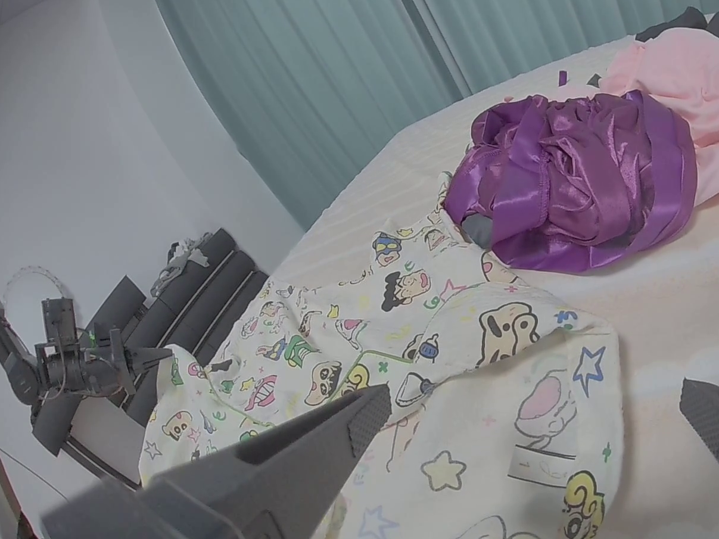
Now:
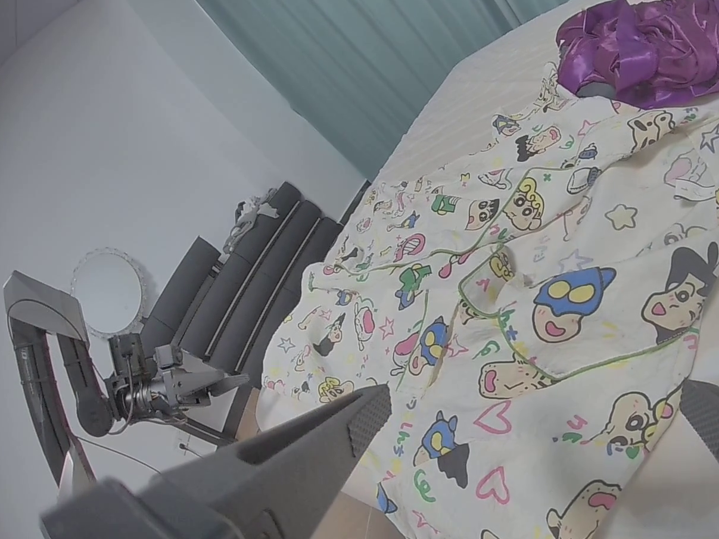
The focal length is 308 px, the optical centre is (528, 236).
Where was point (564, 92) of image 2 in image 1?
[447, 221]
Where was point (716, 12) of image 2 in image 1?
[643, 129]
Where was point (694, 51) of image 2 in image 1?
[595, 201]
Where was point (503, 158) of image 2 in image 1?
[369, 298]
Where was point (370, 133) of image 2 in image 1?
[314, 187]
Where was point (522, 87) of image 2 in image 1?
[429, 185]
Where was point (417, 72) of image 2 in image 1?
[365, 131]
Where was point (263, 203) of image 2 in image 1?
[195, 249]
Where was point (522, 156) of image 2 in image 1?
[386, 303]
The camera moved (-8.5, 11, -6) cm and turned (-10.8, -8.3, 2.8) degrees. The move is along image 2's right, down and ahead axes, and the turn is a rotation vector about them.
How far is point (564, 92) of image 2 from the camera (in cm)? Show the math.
Same point in image 1: (447, 221)
Lens distortion: too large to triangulate
Estimated depth ≈ 35.7 cm
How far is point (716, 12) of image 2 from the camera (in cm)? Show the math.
Same point in image 1: (643, 129)
Lens distortion: too large to triangulate
Estimated depth ≈ 25.4 cm
